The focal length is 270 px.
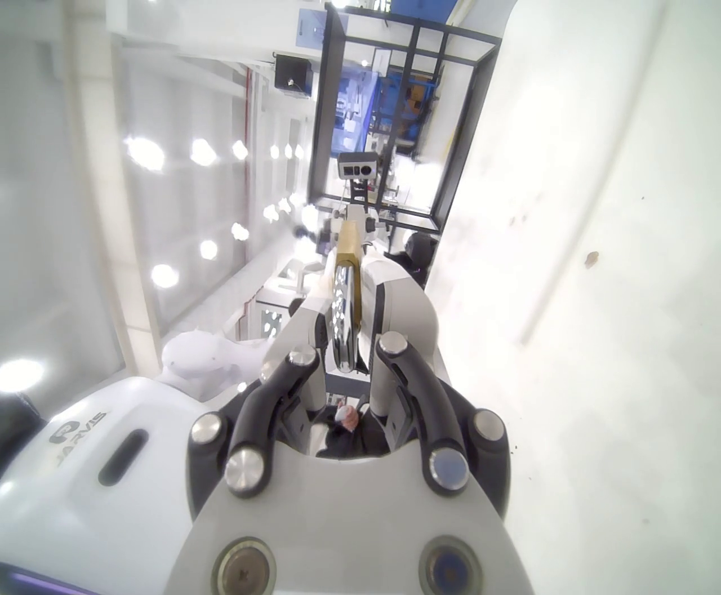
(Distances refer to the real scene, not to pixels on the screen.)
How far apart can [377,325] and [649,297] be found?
180 mm

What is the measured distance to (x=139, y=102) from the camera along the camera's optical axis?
3181 millimetres

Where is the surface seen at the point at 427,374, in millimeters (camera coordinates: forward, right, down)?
(79, 21, 26)

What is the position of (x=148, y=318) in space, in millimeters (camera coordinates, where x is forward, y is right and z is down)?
(3750, -2925, 471)

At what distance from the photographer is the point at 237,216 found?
5310 millimetres

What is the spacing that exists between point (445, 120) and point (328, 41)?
12.526ft

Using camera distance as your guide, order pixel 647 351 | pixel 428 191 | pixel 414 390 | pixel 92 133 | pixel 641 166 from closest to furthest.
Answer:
1. pixel 414 390
2. pixel 647 351
3. pixel 641 166
4. pixel 92 133
5. pixel 428 191

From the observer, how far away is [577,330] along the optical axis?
0.204m

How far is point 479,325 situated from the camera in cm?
36.7

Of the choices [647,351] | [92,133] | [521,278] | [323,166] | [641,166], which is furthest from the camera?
[92,133]

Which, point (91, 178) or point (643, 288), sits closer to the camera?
point (643, 288)

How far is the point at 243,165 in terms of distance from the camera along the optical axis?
513.5cm

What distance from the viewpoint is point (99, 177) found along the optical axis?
312.7 centimetres

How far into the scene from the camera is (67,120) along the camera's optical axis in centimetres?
276.7

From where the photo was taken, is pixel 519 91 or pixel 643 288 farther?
pixel 519 91

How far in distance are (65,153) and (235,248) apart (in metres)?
2.893

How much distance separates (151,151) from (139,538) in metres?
4.552

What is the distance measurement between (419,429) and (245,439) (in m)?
0.042

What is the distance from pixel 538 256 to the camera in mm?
269

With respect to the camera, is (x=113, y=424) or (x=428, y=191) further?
(x=428, y=191)

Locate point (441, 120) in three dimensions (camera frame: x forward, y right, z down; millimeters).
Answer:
(4359, 1420, -2691)

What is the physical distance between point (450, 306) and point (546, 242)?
9.75 inches

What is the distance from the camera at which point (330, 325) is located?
0.107 metres
